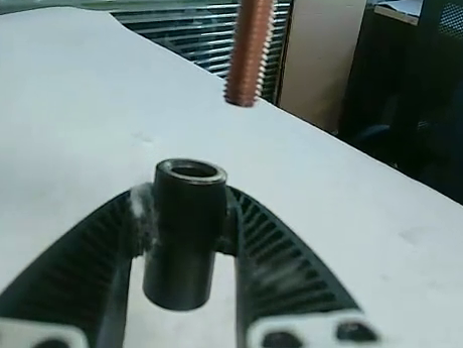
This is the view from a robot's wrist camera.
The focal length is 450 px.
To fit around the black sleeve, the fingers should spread 20 mm.
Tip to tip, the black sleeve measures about 42 mm.
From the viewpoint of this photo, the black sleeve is 121 mm away.
